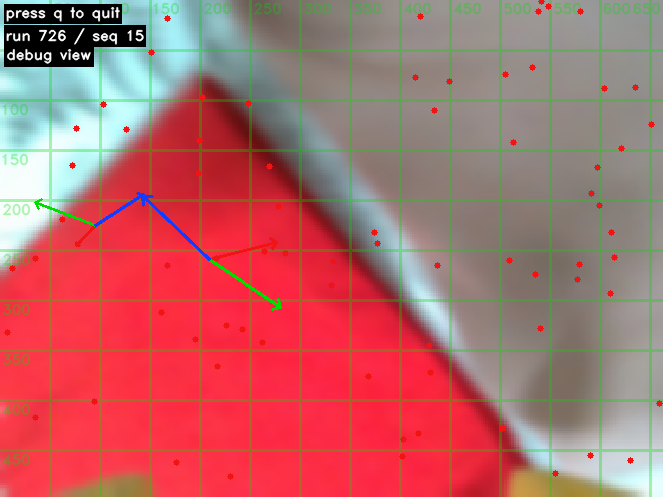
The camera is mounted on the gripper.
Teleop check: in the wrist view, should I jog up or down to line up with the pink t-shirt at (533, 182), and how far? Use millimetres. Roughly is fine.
52 mm up.
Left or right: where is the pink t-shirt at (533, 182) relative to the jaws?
Right.
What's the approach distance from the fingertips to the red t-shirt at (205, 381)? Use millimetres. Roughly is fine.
81 mm.
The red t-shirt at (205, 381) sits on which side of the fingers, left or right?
Left.
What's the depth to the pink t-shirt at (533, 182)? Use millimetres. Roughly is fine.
92 mm.
